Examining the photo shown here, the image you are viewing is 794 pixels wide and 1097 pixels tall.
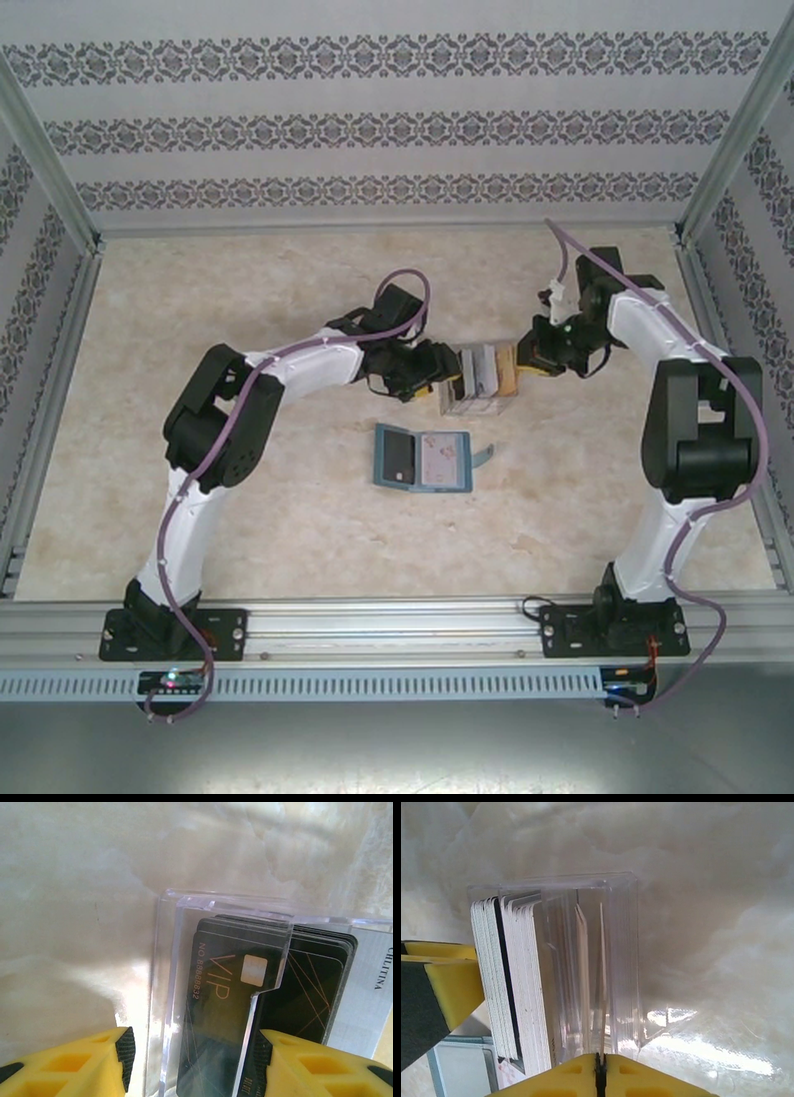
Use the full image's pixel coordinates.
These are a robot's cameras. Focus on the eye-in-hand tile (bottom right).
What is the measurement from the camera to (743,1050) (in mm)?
144

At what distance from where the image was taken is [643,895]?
0.153 metres

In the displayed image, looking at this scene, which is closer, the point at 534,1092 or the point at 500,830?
the point at 534,1092

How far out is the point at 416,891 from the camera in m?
0.272

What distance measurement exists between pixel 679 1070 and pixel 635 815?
0.461 feet

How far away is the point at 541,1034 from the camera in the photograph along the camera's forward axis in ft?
0.408

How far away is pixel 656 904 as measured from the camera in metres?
0.150

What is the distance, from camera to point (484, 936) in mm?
137

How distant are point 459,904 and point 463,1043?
0.123 meters

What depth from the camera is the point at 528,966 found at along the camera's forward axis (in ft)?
0.387

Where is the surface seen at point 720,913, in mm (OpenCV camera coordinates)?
(57, -17, 134)

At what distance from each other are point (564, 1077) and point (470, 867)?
19.6 centimetres

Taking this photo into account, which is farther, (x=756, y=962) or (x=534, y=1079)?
(x=756, y=962)

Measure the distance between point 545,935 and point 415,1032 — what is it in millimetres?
82

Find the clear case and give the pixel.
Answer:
[619, 918]

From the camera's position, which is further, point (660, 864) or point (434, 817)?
point (434, 817)

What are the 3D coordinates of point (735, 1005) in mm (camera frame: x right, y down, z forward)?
(67, 27, 140)

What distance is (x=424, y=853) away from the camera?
0.250 m
